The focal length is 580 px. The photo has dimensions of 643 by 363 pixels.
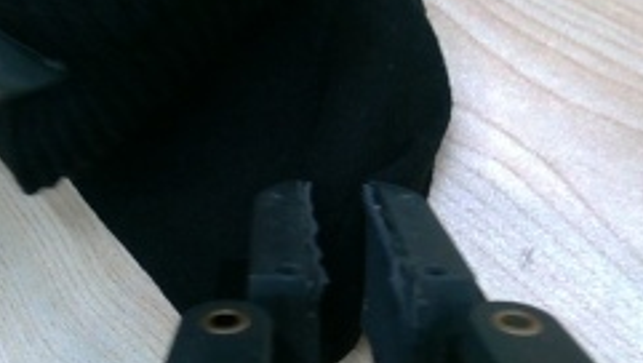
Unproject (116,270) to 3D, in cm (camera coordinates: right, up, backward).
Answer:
(-4.7, -2.0, -12.9)

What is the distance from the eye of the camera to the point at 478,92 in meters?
0.13

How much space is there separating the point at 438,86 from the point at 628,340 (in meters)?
0.06

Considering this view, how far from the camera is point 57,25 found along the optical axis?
79mm

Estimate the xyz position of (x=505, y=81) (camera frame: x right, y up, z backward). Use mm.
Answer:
(39, 21, -126)

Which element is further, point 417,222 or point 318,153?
point 318,153

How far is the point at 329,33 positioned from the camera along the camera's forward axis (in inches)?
4.56

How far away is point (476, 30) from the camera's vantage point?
130 millimetres

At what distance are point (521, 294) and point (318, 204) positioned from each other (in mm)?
44

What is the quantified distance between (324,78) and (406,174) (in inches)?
1.03

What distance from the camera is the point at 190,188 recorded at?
4.53 inches

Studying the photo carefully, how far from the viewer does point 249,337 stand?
63mm

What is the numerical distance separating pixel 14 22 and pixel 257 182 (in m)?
0.05

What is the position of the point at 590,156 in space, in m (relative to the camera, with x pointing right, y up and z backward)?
(0.053, 0.005, -0.119)

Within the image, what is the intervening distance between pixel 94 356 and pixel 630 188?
117mm

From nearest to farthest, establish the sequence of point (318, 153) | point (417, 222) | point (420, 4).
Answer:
point (417, 222) → point (318, 153) → point (420, 4)

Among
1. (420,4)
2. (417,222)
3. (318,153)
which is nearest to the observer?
(417,222)

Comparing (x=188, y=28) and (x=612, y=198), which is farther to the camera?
(x=612, y=198)

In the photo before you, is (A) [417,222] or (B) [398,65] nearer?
(A) [417,222]

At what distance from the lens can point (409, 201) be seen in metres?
0.09

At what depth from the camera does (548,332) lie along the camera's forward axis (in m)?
0.07

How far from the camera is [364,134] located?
0.10 meters

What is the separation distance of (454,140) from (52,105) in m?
0.08
